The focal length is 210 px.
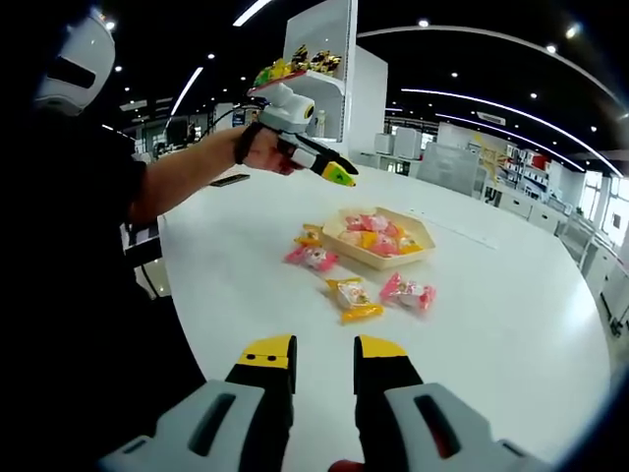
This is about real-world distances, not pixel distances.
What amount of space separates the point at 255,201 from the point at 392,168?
123.79 inches

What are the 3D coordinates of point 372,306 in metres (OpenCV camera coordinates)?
(0.058, 0.080, 0.226)

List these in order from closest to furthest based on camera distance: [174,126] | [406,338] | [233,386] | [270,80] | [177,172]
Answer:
[233,386], [406,338], [177,172], [270,80], [174,126]

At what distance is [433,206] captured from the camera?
631 millimetres

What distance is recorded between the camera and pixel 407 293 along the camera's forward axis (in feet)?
0.770

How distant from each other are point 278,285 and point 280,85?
295 millimetres

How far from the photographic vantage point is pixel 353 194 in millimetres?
665

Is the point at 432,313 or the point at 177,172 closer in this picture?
the point at 432,313

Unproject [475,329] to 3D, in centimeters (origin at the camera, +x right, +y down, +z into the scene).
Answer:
(19.5, 11.9, 19.3)

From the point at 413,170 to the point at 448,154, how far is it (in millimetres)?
1034

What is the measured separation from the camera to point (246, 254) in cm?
32.5

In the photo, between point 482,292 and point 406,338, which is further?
point 482,292

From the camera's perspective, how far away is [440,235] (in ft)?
1.423

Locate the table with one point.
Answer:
[511, 324]

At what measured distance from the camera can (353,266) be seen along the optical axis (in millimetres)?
312

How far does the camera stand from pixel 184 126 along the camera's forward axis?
4757mm

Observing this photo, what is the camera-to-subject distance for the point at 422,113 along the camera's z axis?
199.19 inches

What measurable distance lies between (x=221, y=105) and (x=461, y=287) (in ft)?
24.261
